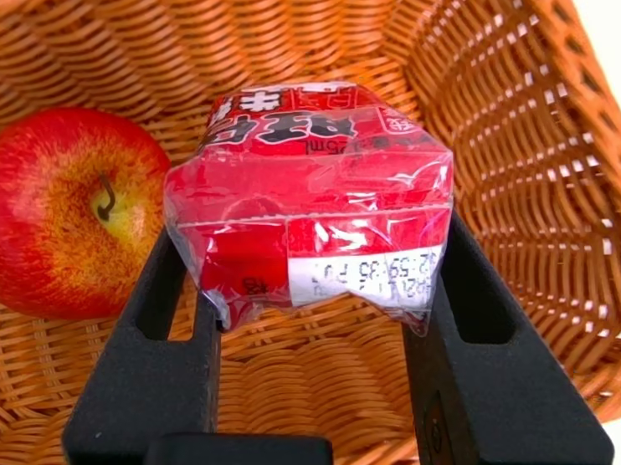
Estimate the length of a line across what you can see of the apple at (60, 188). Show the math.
Real size ≈ 7.3 cm
Opposite edges: (43, 317), (72, 107)
Apparent size = √((72 - 43)² + (317 - 107)²) = 212 px
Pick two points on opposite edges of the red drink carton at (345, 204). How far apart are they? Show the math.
Real size ≈ 4.3 cm
Opposite edges: (164, 207), (453, 203)
Apparent size = √((453 - 164)² + (207 - 203)²) = 289 px
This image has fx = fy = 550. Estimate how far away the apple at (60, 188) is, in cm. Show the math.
Distance from the camera = focal length · real size / apparent size = 550 · 7.3 / 212 = 18.9 cm
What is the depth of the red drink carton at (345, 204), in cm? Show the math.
Distance from the camera = focal length · real size / apparent size = 550 · 4.3 / 289 = 8.2 cm
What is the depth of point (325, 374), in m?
0.213
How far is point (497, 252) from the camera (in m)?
0.219
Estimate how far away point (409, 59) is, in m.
0.248
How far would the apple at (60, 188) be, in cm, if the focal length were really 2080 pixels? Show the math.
Distance from the camera = focal length · real size / apparent size = 2080 · 7.3 / 212 = 71.6 cm
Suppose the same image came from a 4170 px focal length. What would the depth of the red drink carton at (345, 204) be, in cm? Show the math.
Distance from the camera = focal length · real size / apparent size = 4170 · 4.3 / 289 = 62.0 cm
